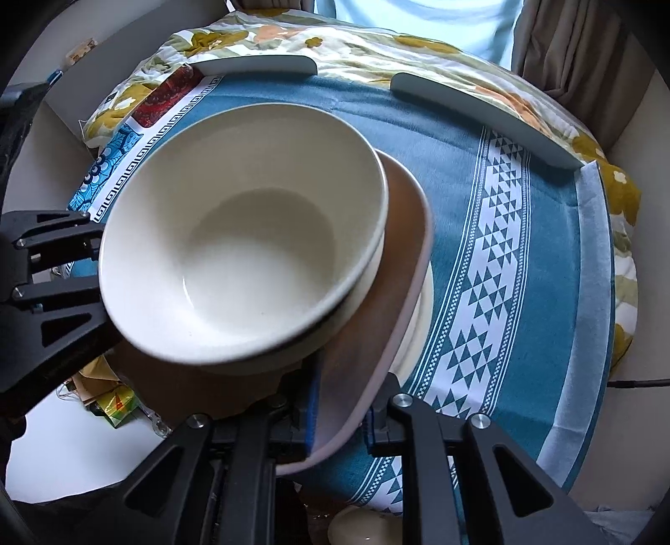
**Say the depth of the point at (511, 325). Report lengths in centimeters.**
approximately 16.6 centimeters

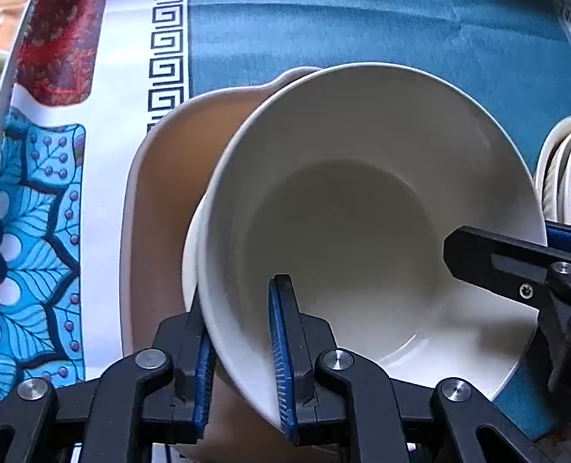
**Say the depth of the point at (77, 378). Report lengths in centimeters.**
approximately 16.7 centimeters

